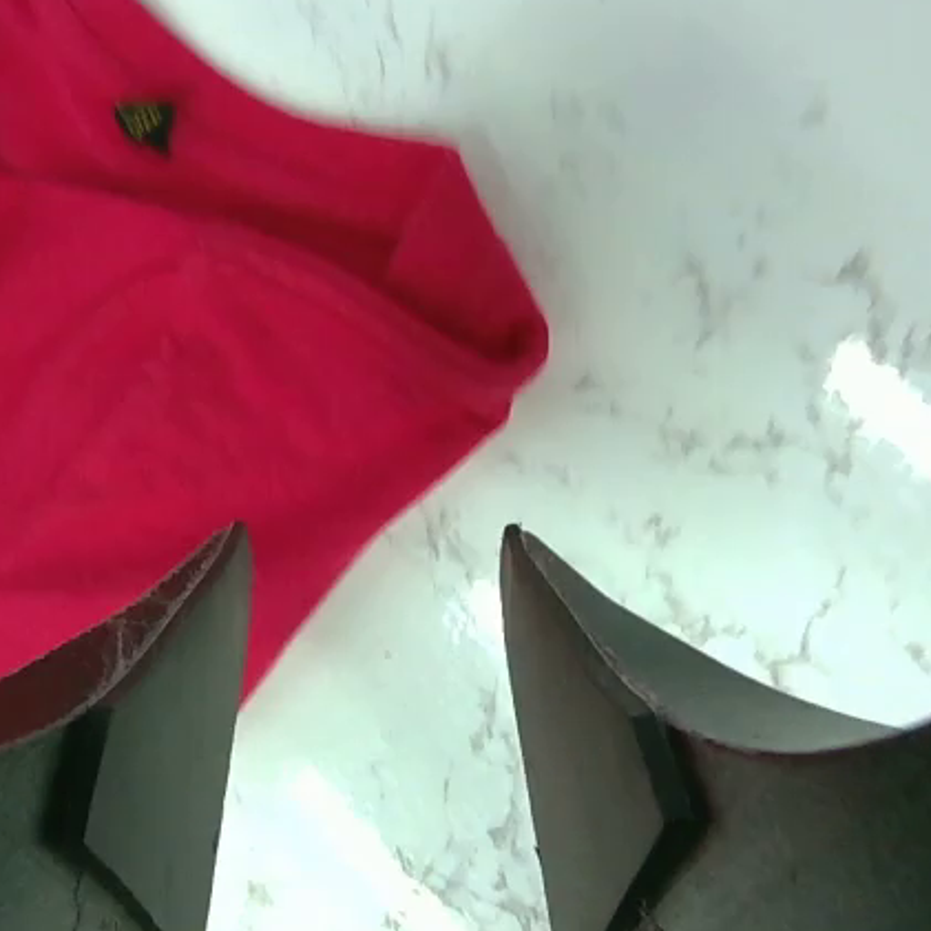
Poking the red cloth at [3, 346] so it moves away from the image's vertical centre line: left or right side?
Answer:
Right
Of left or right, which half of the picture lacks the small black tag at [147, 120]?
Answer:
Right
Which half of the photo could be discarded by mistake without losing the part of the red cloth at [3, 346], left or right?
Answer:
Right
